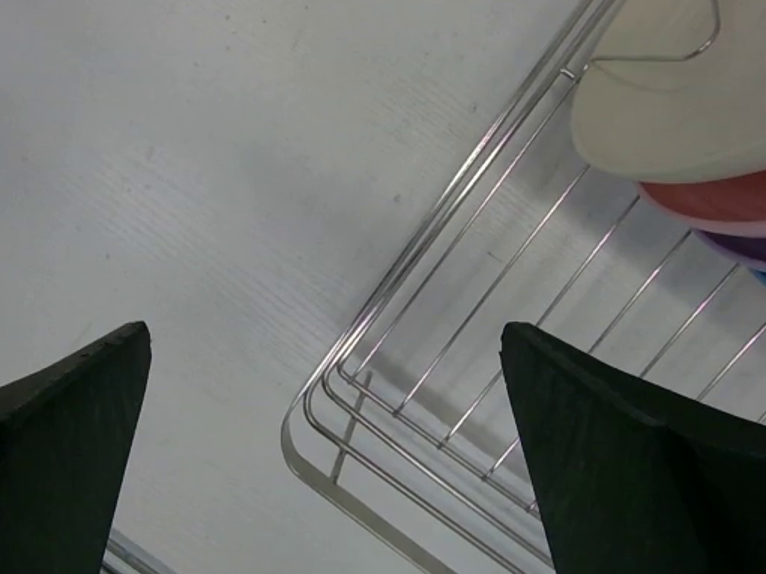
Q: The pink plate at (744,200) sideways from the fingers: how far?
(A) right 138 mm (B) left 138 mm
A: (A) right 138 mm
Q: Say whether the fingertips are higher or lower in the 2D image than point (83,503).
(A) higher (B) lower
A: (A) higher
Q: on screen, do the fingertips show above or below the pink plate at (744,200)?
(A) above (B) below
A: (B) below
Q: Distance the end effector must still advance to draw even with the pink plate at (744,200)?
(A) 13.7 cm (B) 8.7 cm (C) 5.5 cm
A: (C) 5.5 cm
